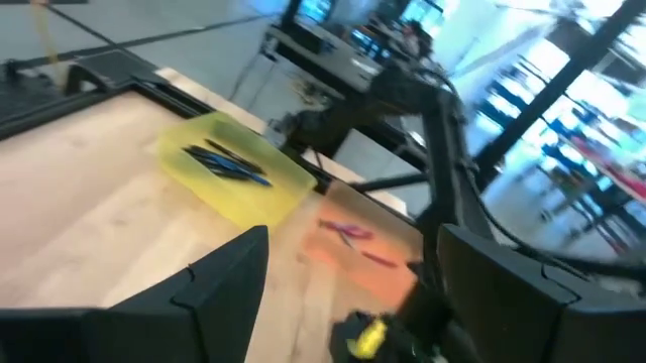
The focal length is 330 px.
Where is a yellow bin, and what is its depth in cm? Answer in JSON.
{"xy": [254, 205], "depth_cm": 60.6}
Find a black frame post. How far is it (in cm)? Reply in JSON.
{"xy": [588, 54], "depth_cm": 54.6}
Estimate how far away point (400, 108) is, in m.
0.45
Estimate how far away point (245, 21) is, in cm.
456.3
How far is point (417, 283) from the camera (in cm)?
35.6
